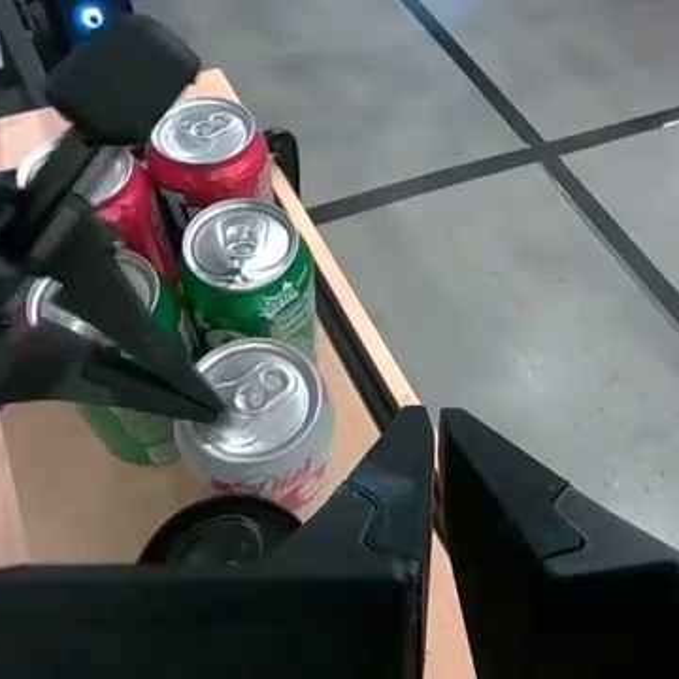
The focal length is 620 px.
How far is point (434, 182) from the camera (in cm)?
190.2
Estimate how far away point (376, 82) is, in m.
2.164
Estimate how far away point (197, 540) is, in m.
0.180
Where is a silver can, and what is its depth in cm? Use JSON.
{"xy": [261, 451], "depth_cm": 23.1}
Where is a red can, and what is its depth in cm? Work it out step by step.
Location: (210, 157)
Edges: (147, 156), (266, 148)
Size in the image = √((266 − 147)² + (156 − 148)²) = 119 px
Physical size ≈ 6.1 cm
Distance = focal length × physical size / size in the image = 620 × 6.1 / 119 = 31.8 cm
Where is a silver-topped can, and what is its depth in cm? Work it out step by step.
Location: (248, 261)
Edges: (182, 279), (312, 279)
Size in the image = 312 − 182 = 130 px
Physical size ≈ 5.8 cm
Distance = focal length × physical size / size in the image = 620 × 5.8 / 130 = 27.7 cm
